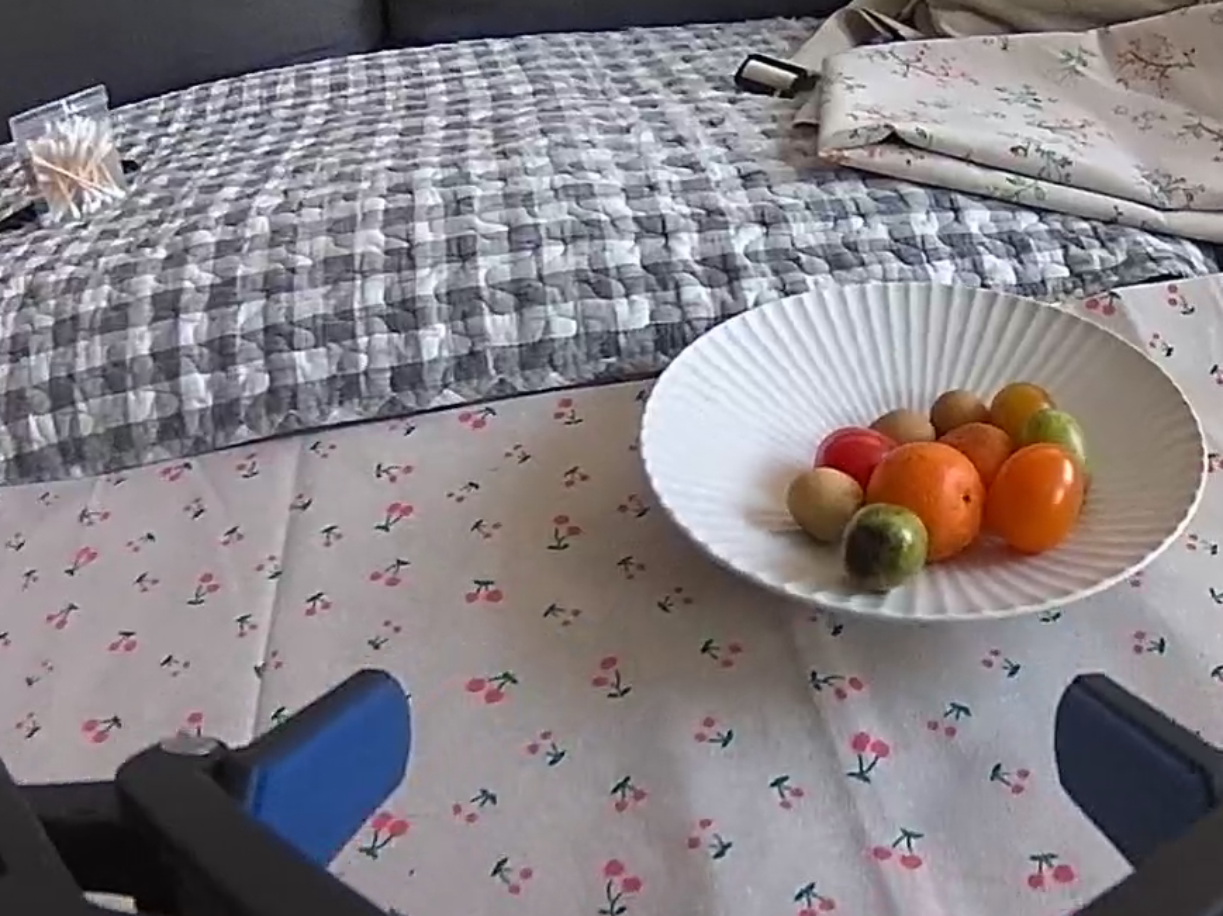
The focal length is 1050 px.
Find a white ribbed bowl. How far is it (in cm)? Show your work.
Location: (740, 414)
Edge pixels: (642, 453), (1205, 453)
Apparent size = 1205 - 642 = 563 px
Real size ~ 21.1 cm
Distance = focal length * real size / apparent size = 1050 * 21.1 / 563 = 39.4 cm
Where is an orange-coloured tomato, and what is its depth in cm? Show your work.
Location: (1037, 490)
Edge pixels: (1008, 544), (1065, 452)
Apparent size = sqrt((1065 - 1008)**2 + (544 - 452)**2) = 108 px
Real size ~ 3.8 cm
Distance = focal length * real size / apparent size = 1050 * 3.8 / 108 = 36.9 cm
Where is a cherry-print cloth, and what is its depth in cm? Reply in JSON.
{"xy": [662, 764], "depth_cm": 31.6}
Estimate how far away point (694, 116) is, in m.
0.644
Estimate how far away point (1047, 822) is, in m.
0.288
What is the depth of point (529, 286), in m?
0.493
